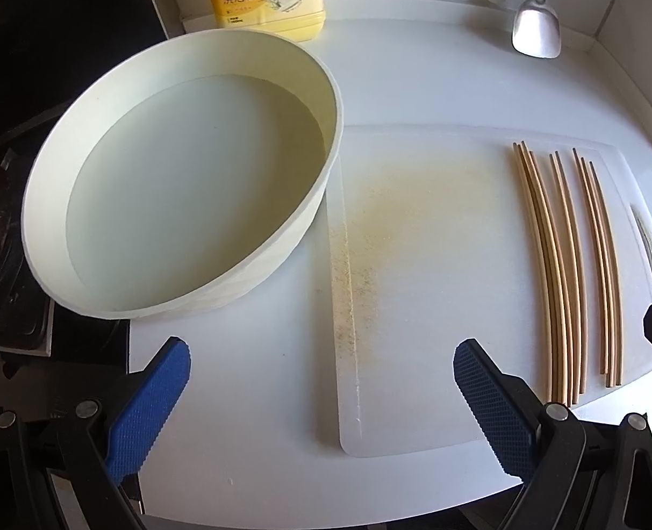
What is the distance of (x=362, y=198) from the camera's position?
0.259 metres

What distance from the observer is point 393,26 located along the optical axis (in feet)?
1.221

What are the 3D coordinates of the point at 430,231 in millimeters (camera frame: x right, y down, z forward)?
(82, -25, 247)

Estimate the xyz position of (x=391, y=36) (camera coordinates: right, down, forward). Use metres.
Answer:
(0.090, -0.309, 0.362)

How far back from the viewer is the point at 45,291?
0.534 feet

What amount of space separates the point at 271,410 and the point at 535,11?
573mm

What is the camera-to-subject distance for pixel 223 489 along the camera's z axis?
0.193m

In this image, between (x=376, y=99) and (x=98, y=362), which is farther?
(x=376, y=99)

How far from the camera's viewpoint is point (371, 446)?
19.8 centimetres

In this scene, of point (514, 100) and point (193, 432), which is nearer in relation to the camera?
point (193, 432)

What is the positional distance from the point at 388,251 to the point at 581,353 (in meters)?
0.187

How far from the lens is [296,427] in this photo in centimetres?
20.9

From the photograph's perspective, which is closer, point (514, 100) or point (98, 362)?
point (98, 362)

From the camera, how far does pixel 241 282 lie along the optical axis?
19.2cm

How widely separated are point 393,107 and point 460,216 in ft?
0.457

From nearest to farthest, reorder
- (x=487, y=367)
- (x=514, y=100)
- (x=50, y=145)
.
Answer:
(x=487, y=367) → (x=50, y=145) → (x=514, y=100)

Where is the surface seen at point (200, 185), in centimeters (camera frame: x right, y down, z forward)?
(-10.4, -6.5, 25.4)

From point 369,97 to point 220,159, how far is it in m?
0.168

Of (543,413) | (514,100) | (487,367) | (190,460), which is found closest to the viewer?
(543,413)

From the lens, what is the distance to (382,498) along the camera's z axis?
0.188 meters

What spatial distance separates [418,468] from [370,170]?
0.237 m

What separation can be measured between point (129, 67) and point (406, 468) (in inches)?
17.39

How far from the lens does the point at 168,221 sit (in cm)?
24.3
